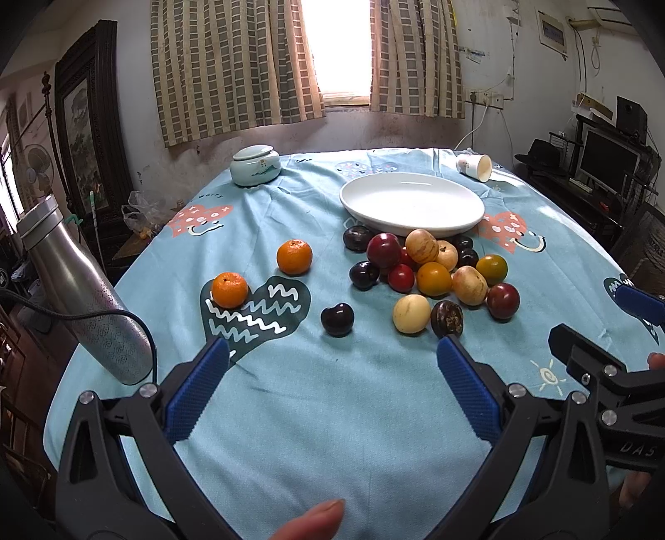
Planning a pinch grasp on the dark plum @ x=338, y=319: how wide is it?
3.2 cm.

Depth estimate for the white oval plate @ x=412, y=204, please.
44.9 cm.

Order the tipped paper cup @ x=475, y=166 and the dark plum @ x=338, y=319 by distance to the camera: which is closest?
The dark plum.

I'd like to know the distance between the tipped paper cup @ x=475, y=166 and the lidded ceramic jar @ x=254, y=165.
54.5 cm.

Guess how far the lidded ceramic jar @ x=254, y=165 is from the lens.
57.9 cm.

